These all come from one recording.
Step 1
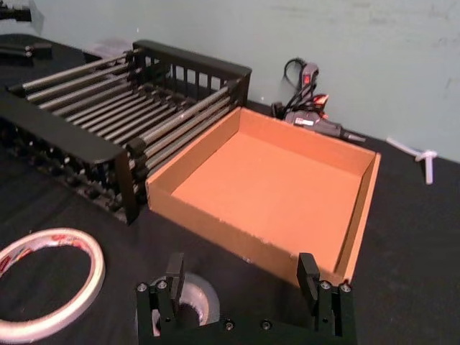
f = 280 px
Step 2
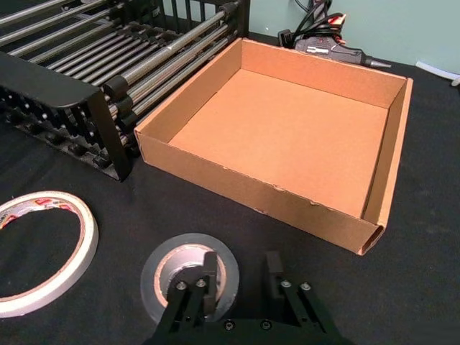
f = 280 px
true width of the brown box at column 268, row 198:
20 centimeters
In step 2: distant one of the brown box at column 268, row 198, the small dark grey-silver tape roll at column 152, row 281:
the brown box
